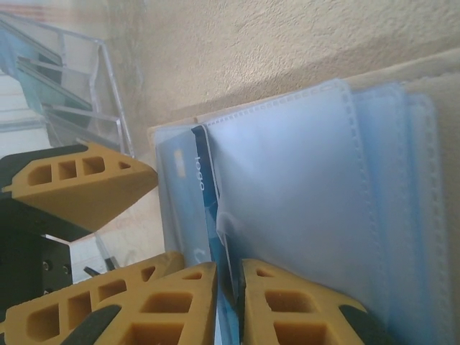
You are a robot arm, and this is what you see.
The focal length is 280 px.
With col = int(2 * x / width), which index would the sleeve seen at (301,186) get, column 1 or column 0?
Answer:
column 1
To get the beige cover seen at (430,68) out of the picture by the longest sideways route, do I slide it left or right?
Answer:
left
